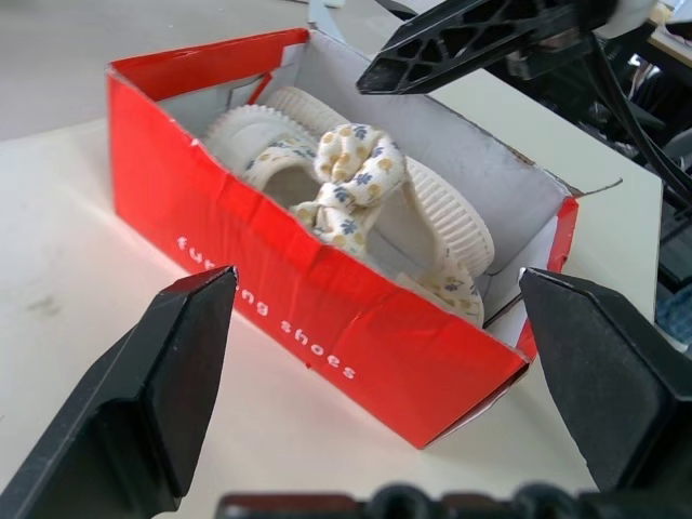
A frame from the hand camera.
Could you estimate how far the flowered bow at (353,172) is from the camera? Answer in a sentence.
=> Measured from the camera, the flowered bow at (353,172) is 174 mm away.
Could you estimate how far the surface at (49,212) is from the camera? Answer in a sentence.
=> Measured from the camera, the surface at (49,212) is 196 mm away.
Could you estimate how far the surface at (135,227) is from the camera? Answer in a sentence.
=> Measured from the camera, the surface at (135,227) is 208 mm away.
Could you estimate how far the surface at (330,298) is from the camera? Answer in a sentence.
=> Measured from the camera, the surface at (330,298) is 162 mm away.
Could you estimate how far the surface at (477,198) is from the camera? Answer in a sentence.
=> Measured from the camera, the surface at (477,198) is 264 mm away.
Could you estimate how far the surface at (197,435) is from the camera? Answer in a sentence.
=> Measured from the camera, the surface at (197,435) is 75 mm away.
